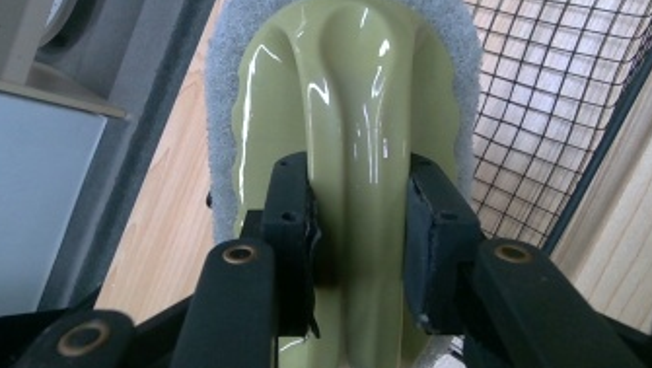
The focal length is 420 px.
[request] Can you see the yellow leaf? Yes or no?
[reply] No
